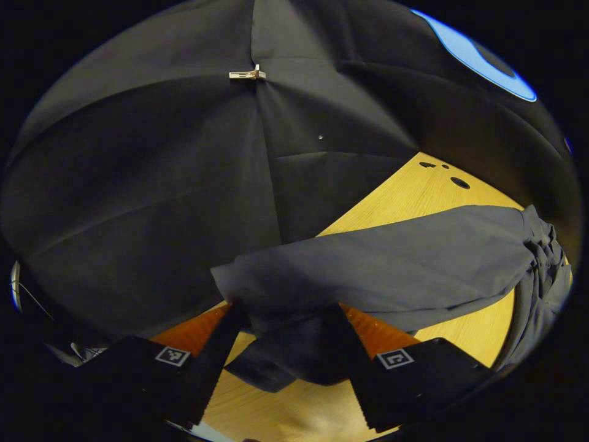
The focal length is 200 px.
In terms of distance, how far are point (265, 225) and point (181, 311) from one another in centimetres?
57.4

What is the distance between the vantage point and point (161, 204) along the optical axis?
42.3 centimetres

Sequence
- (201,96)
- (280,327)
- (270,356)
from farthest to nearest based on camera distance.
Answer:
(201,96) → (280,327) → (270,356)

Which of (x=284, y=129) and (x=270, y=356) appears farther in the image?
(x=284, y=129)

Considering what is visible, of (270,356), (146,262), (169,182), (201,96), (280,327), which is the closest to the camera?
(270,356)

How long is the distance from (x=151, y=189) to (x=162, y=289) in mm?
414

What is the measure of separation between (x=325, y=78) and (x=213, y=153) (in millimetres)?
384

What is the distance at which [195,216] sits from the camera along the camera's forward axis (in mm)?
496

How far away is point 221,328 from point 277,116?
532 mm

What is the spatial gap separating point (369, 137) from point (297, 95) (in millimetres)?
244

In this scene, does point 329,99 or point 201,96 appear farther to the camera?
point 329,99

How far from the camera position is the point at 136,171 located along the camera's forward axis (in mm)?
340

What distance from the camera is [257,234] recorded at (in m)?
0.614

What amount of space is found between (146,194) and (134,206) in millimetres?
51

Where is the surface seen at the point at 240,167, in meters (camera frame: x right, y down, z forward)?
(-0.143, -0.163, 0.497)

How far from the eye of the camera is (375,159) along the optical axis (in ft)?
1.776

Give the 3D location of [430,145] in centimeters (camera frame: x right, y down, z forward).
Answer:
(39.8, -25.3, 43.4)

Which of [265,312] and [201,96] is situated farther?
[201,96]

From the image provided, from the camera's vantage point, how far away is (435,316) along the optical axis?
130 mm

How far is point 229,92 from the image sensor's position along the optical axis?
0.368 meters

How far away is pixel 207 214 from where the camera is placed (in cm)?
51.2

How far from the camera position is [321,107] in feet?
1.494

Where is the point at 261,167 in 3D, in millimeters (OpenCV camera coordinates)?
(-90, -167, 520)
